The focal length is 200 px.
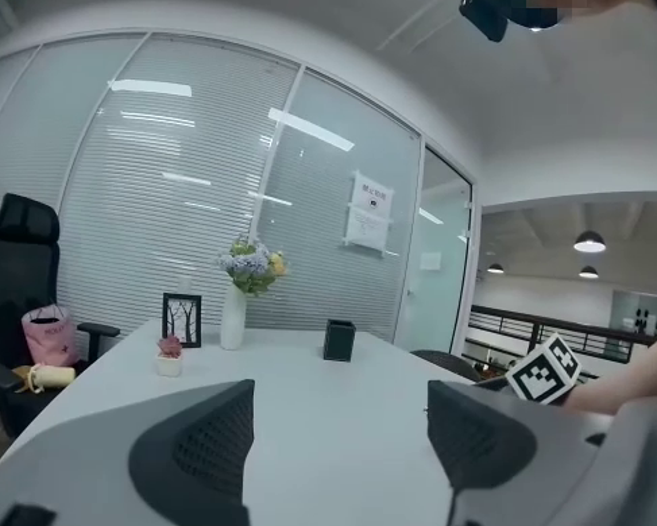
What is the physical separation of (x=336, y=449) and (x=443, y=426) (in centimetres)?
27.4

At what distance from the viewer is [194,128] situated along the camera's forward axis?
2.883 feet

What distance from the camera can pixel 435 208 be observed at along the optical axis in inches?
67.25

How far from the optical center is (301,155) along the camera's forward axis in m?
1.126

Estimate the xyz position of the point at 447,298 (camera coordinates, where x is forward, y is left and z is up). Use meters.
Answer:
(1.800, -1.170, -0.335)

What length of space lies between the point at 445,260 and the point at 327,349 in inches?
65.42

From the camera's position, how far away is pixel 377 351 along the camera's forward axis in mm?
736

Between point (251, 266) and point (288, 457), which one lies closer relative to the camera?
point (288, 457)

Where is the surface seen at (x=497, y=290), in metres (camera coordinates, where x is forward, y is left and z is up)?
(3.644, -3.711, -0.525)

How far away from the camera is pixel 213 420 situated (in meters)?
0.058

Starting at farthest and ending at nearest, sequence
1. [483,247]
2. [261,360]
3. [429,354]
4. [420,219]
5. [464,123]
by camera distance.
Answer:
[483,247]
[464,123]
[420,219]
[429,354]
[261,360]

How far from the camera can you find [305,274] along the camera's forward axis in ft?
3.727

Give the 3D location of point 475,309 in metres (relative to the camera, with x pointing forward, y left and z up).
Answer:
(2.076, -1.780, -0.531)

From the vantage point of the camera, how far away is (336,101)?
4.015 ft

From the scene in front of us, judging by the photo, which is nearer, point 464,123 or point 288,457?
point 288,457

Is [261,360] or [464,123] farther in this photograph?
[464,123]

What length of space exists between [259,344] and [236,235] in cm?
58.0

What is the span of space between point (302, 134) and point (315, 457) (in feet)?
4.563

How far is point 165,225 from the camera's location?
837 mm

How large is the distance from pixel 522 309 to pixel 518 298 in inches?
9.90

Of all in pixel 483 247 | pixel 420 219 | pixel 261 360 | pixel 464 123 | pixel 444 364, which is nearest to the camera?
pixel 261 360

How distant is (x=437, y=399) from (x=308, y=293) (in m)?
1.090

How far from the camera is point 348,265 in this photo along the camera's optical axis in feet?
4.126
